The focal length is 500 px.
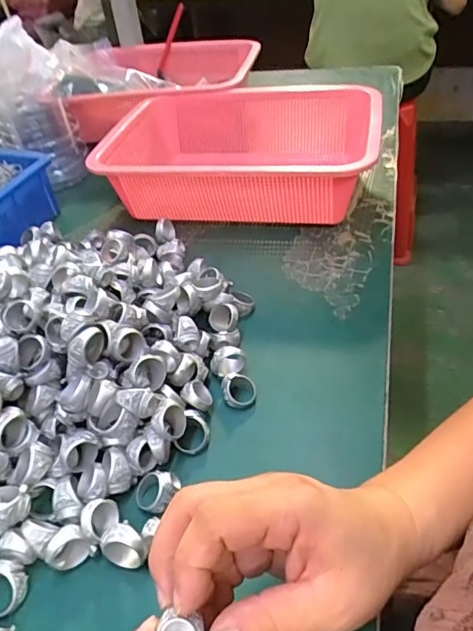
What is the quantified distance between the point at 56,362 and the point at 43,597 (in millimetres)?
148

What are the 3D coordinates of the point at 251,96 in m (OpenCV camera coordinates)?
(0.019, -0.273, 0.630)

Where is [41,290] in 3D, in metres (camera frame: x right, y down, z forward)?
(-0.148, -0.019, 0.382)

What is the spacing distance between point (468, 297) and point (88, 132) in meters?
1.197

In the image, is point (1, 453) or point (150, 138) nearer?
point (1, 453)

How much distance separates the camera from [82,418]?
35.4cm

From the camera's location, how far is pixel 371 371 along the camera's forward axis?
386 mm

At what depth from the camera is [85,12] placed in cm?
164.9

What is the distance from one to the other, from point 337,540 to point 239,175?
1.156 ft

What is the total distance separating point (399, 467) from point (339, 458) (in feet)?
0.223

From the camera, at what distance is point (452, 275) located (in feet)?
5.162

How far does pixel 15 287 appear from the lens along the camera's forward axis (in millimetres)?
388

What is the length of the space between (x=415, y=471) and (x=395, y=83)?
2.281 feet

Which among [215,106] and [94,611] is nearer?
[94,611]

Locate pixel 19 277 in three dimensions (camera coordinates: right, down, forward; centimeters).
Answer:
(-16.4, -2.9, 38.1)

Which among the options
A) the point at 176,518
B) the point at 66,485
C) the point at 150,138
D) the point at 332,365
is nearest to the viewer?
the point at 176,518

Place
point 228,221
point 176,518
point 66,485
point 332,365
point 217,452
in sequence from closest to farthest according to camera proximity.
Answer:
1. point 176,518
2. point 66,485
3. point 217,452
4. point 332,365
5. point 228,221

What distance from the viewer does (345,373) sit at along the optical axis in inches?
15.34

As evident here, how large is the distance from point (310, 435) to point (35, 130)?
522mm

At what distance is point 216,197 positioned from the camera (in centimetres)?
51.9

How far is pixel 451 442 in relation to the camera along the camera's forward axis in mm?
286

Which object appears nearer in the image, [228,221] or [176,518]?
[176,518]

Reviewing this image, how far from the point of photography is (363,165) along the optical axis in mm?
463
